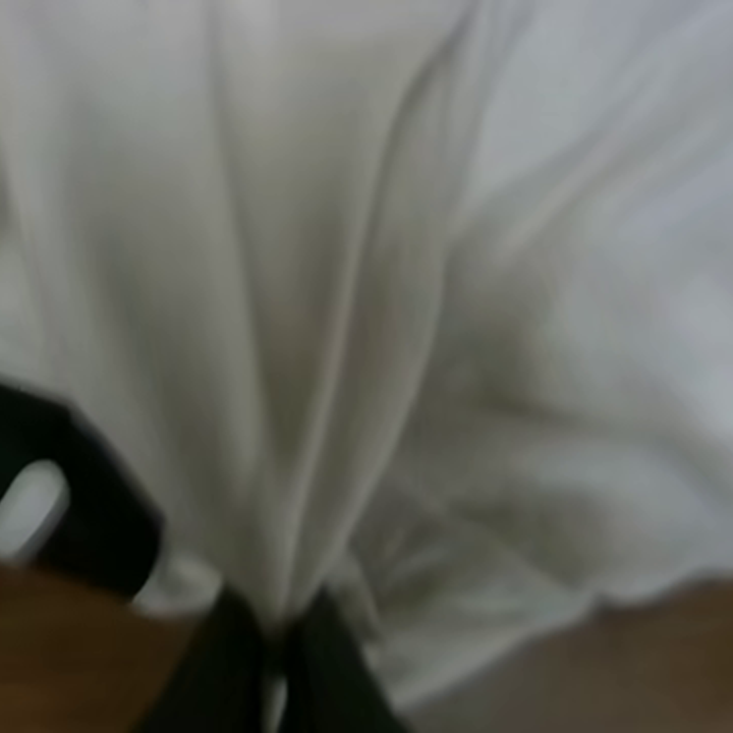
[INFO] the white cloth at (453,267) lateral side vs the fingertips: right
[INFO] end effector to the white cloth axial: 3.1 inches
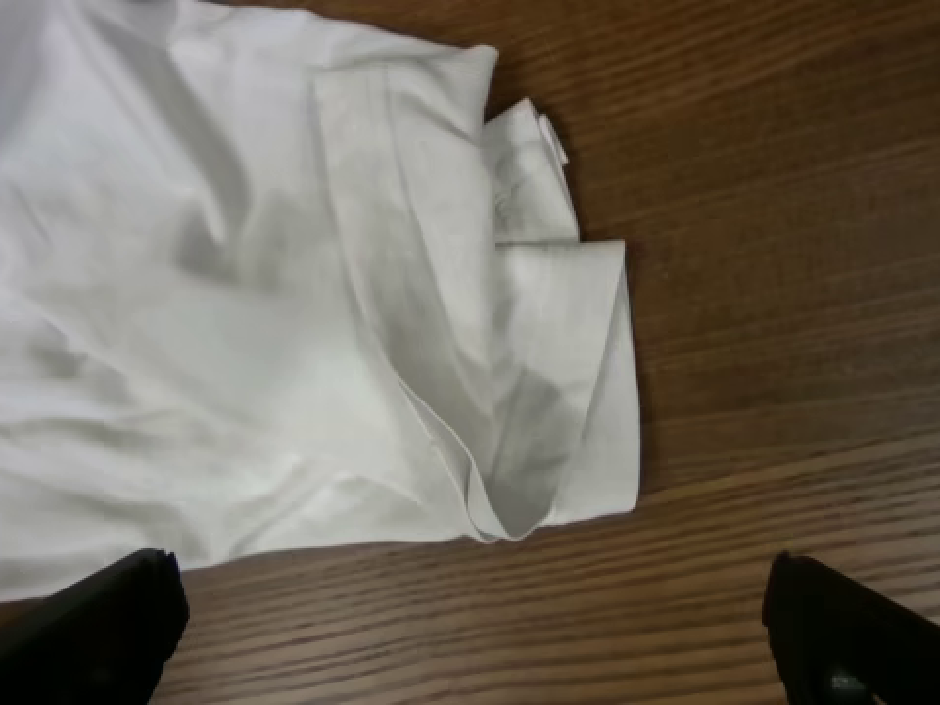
[INFO] the white cloth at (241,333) lateral side vs the fingertips: left
[INFO] end effector to the white cloth axial: 5.7 inches
